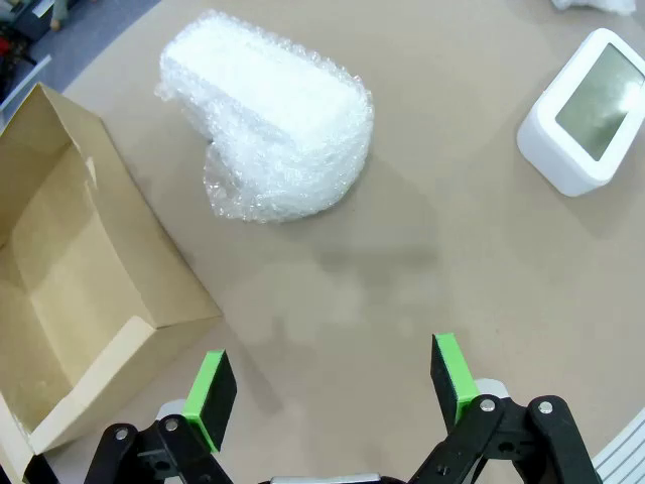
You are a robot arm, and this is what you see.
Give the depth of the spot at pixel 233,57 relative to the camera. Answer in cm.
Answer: 18.9 cm
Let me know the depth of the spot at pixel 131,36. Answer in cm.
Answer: 30.8 cm
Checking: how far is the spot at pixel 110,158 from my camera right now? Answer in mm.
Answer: 263 mm
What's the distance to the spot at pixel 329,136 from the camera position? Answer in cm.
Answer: 17.8 cm
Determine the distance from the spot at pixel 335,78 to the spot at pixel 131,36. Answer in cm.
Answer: 28.1 cm
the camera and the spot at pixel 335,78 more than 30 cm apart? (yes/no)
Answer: No
